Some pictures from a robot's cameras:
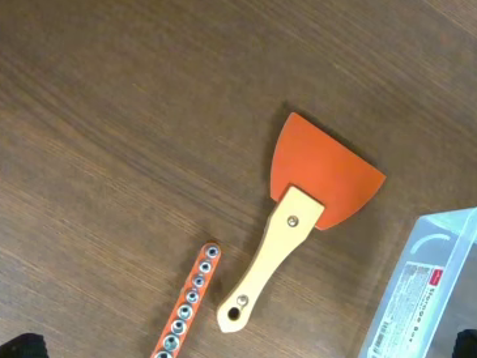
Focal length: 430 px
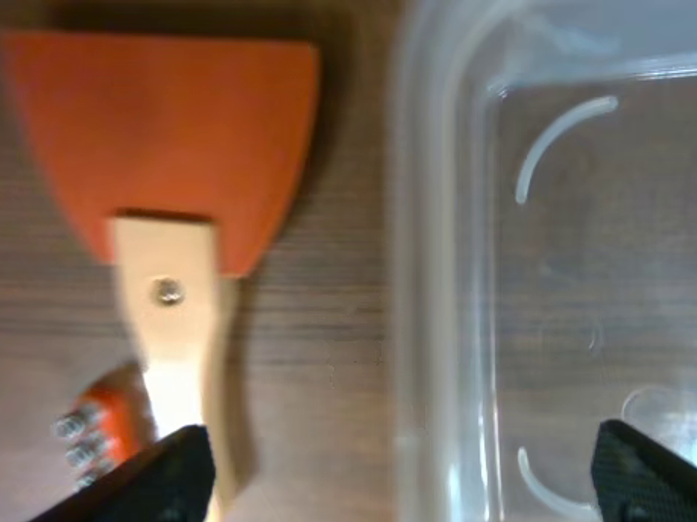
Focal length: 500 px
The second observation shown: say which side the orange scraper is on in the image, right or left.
left
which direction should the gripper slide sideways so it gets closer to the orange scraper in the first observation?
right
